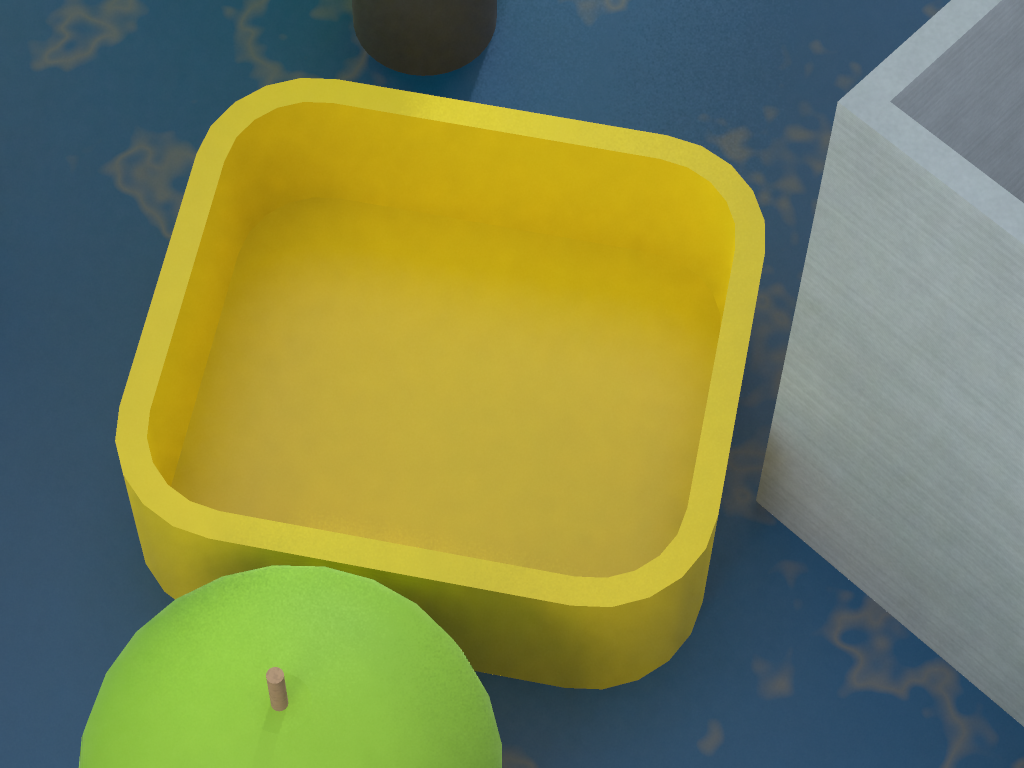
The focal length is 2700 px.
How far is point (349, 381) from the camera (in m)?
0.47
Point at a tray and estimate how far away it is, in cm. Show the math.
Pixel: (450, 369)
Edge pixels: (144, 327), (732, 432)
Size in the image = √((732 - 144)² + (432 - 327)²) = 597 px
Actual size ≈ 9.8 cm
Depth = focal length · actual size / size in the image = 2700 · 9.8 / 597 = 44.3 cm
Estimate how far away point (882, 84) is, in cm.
36.2
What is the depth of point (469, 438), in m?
0.47
